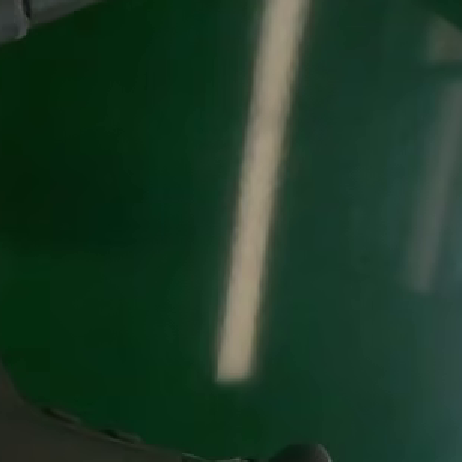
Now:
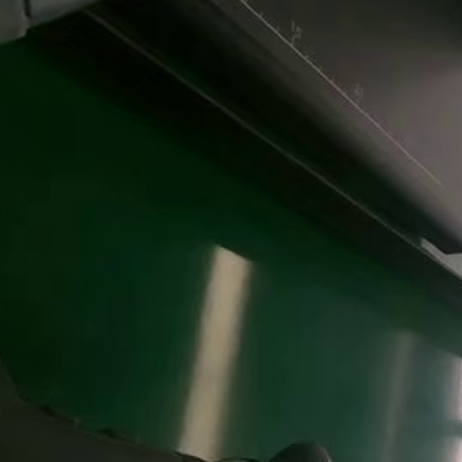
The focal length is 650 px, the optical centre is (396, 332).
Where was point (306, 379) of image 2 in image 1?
[390, 67]
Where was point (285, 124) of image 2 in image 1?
out of view
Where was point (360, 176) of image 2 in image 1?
out of view
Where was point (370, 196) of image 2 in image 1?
out of view
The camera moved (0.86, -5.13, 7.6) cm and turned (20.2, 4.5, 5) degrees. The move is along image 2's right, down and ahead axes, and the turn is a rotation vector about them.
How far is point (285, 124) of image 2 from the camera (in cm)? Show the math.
Match in image 1: out of view, so can't triangulate
Depth ~ 35.3 cm
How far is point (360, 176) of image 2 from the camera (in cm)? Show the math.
Match in image 1: out of view, so can't triangulate
Depth ~ 38.9 cm
